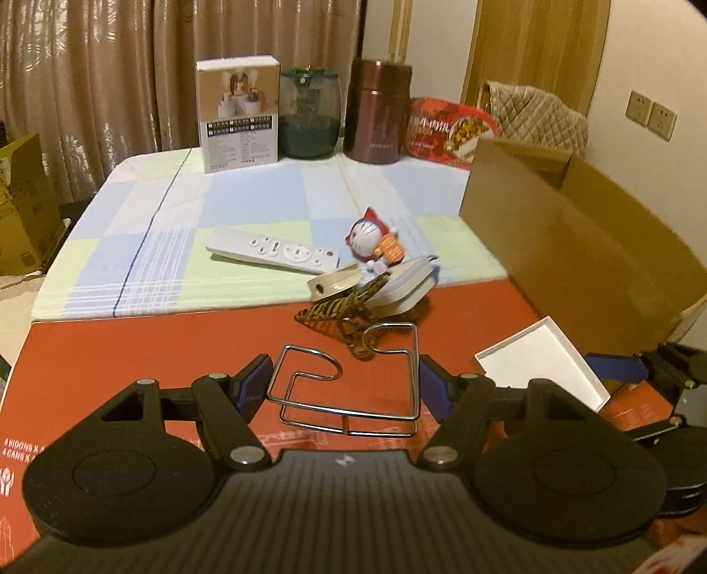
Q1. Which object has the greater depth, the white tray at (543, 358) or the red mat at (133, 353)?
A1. The red mat, by depth.

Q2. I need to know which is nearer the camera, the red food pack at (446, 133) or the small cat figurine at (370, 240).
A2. The small cat figurine is closer.

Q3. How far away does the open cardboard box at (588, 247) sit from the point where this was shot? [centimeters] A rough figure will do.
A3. 25 cm from the camera.

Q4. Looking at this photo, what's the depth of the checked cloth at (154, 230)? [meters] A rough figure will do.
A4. About 0.38 m.

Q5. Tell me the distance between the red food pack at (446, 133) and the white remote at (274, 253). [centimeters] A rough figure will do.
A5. About 45 cm.

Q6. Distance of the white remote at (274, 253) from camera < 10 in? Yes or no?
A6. no

